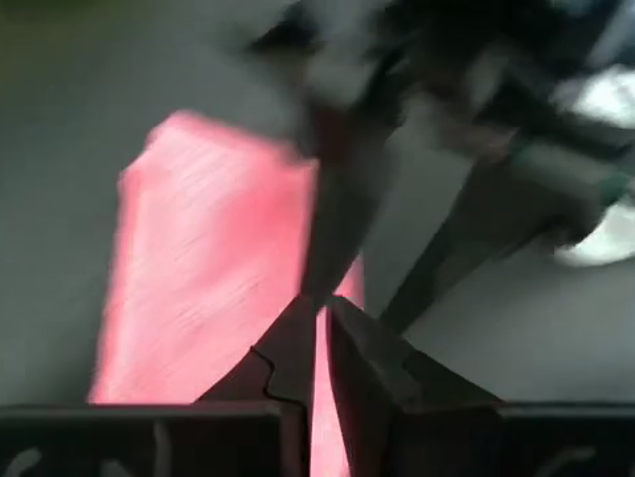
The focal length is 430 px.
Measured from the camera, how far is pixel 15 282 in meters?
0.152

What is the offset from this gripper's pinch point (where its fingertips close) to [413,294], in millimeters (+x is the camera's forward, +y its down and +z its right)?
(26, -3, 28)

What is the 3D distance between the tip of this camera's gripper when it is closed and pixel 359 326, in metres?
0.025

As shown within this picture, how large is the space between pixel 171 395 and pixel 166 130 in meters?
0.120

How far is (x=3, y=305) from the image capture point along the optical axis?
0.148 meters

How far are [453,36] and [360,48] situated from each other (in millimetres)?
27

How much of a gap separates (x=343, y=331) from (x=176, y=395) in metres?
0.110

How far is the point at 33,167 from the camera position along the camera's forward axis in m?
0.167

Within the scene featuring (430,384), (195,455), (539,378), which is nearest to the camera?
(195,455)

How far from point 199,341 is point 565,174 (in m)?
0.143

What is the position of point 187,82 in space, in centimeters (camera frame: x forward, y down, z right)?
(21.5, -8.0, -6.7)

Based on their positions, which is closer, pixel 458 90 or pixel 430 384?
pixel 430 384

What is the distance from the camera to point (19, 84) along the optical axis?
0.175 m

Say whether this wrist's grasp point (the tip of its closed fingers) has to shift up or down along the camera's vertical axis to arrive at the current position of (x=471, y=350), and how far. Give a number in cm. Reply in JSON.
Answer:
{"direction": "down", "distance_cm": 4.3}

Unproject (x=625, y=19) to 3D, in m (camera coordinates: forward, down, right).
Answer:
(0.128, -0.062, 0.086)

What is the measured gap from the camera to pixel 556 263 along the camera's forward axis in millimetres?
313

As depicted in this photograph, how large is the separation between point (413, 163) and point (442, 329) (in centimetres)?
10.2

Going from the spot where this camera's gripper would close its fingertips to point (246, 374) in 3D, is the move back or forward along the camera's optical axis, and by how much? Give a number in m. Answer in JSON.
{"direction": "back", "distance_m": 0.045}

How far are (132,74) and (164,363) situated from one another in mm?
137

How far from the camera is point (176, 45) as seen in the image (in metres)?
0.219

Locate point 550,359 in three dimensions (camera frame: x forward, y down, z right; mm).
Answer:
(280, 76, 147)

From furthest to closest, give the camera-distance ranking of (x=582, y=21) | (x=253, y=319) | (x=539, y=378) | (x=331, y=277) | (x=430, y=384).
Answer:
(x=539, y=378)
(x=253, y=319)
(x=331, y=277)
(x=582, y=21)
(x=430, y=384)

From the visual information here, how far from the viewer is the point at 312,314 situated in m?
0.093

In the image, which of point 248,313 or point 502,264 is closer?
point 248,313

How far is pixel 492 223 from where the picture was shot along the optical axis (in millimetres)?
125

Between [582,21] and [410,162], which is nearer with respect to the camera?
[582,21]

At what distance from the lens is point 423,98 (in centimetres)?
14.3
